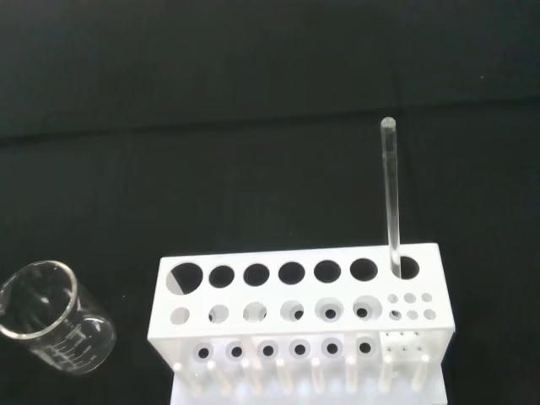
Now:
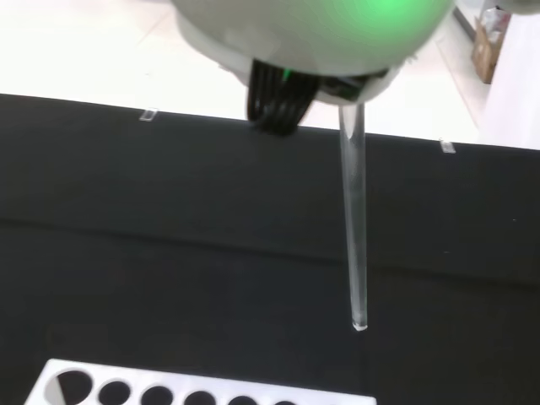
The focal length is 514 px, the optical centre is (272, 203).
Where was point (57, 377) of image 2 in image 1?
[172, 270]
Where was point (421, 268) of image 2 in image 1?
[463, 102]
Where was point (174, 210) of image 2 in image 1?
[214, 90]
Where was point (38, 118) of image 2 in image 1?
[53, 15]
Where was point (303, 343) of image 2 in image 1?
[362, 197]
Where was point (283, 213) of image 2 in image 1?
[319, 72]
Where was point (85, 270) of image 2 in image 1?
[153, 166]
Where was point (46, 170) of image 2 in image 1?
[82, 72]
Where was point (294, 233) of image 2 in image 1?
[334, 91]
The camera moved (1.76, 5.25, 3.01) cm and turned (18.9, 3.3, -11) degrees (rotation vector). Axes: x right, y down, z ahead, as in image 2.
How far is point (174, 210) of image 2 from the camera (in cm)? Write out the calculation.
In image 1: (214, 90)
Lens distortion: small
With the camera's turn undone = (214, 90) rotated by (-18.9, -3.3, 11) degrees = (191, 249)
Disparity in y = 249 - 210 = 39 px
Pixels from centre = 249 - 203 = 46 px
Depth = (focal length * move down - pixels from centre * move ahead) / disparity = (514 * 5.25 - 46 * 3.01) / 39 = (2698.5 - 138.46) / 39 = 2560.04 / 39 = 65.6 cm
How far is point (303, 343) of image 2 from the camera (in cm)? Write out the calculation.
In image 1: (362, 197)
Lens distortion: small
With the camera's turn undone = (362, 197) rotated by (-18.9, -3.3, 11) degrees = (319, 386)
Disparity in y = 386 - 343 = 43 px
Pixels from centre = 386 - 203 = 183 px
Depth = (focal length * move down - pixels from centre * move ahead) / disparity = (514 * 5.25 - 183 * 3.01) / 43 = (2698.5 - 550.83) / 43 = 2147.67 / 43 = 49.9 cm
